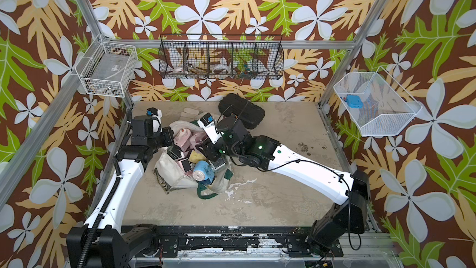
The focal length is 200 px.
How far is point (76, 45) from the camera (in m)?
0.79
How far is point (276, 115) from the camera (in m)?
1.18
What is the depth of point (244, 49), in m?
0.96
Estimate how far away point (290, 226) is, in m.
0.81
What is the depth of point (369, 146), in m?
0.89
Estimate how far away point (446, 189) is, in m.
0.58
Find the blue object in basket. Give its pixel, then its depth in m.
(354, 101), 0.876 m
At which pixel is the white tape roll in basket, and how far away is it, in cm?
(225, 68), 99.6 cm
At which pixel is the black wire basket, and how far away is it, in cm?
(185, 56), 98.5 cm
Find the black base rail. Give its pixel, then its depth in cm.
(167, 242), 76.3 cm
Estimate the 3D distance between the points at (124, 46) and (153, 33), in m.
0.15
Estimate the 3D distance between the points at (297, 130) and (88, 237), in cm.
102.6
